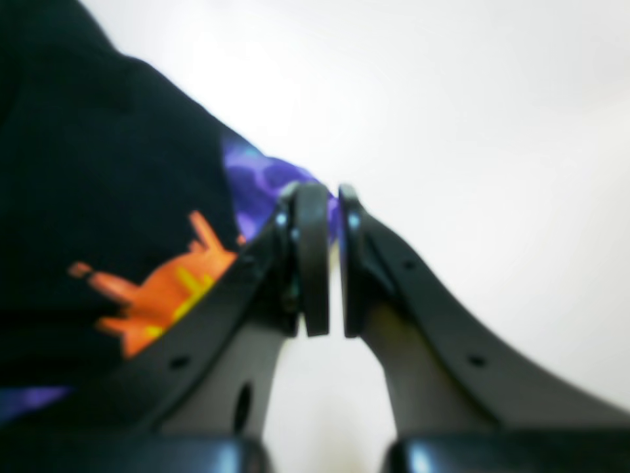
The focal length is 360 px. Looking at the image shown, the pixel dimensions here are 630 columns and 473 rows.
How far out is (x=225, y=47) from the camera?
0.24 metres

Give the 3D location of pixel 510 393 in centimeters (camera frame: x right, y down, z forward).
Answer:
(2.7, 2.2, 4.8)

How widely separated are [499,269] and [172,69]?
25.3 centimetres

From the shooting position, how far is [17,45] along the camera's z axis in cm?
22.2

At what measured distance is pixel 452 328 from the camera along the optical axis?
0.197 ft

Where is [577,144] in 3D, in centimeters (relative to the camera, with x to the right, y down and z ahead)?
(20.2, -7.0, 26.5)

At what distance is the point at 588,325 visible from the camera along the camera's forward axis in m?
0.24

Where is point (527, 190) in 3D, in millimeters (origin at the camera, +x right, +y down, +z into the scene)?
(154, -33, 253)

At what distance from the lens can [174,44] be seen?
0.24 metres

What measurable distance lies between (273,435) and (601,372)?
0.23 m

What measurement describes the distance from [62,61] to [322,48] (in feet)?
0.53

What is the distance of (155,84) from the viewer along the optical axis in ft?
0.74

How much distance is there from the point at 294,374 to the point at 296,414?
0.88 inches

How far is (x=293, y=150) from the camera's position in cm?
23.5

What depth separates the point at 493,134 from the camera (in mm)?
257

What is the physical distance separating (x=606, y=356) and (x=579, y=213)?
0.10 metres

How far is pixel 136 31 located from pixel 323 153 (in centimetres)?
14.2

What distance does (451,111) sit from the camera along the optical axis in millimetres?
255
